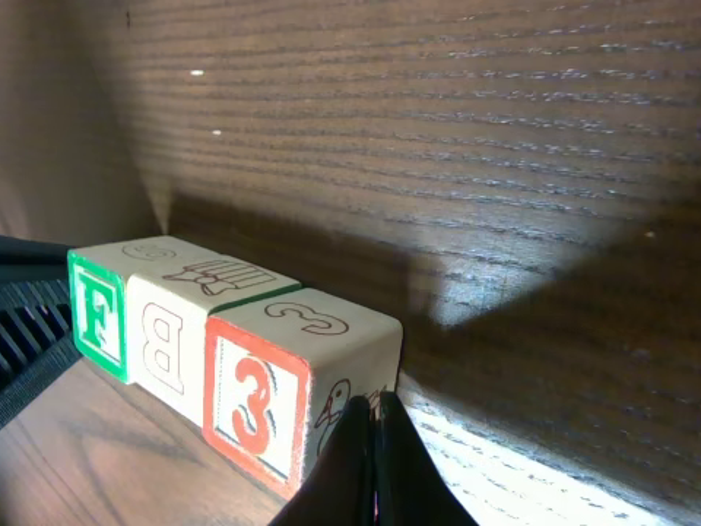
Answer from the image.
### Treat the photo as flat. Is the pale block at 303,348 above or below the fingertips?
above

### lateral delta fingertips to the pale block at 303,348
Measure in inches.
0.4in left

